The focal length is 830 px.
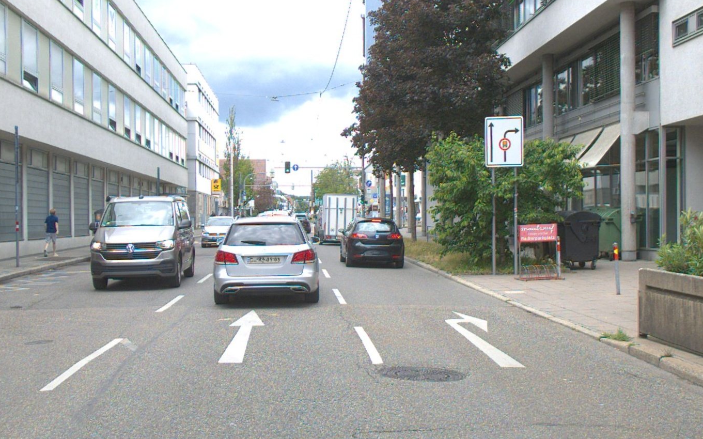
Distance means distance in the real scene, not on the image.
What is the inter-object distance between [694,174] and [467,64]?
7939 mm

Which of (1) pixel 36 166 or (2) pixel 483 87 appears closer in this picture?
(2) pixel 483 87

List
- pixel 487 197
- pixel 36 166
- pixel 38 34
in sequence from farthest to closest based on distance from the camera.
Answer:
pixel 36 166 → pixel 38 34 → pixel 487 197

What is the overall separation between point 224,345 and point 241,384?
231cm

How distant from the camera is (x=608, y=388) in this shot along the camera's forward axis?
7.65 metres

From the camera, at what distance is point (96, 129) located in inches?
1503

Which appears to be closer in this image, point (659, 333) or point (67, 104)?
point (659, 333)

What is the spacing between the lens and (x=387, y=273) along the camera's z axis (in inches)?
868

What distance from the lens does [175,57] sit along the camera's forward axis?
64.0 m

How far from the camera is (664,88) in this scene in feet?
76.6

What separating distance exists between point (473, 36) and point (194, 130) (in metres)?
53.9

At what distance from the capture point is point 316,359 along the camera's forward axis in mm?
8746

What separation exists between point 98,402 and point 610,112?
23.3 metres

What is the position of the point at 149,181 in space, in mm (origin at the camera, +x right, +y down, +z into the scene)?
(-14129, -2560, 57643)

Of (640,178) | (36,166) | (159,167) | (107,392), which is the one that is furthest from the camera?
(159,167)

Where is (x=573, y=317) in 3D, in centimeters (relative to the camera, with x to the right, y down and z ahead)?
(334, 141, 1277)

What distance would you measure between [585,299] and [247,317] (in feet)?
20.6

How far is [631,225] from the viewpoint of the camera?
951 inches

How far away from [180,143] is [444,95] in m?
43.9

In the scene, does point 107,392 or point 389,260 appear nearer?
point 107,392

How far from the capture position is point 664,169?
23453mm

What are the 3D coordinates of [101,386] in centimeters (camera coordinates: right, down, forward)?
(-224, 143, 737)

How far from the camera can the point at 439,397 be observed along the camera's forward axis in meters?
7.05
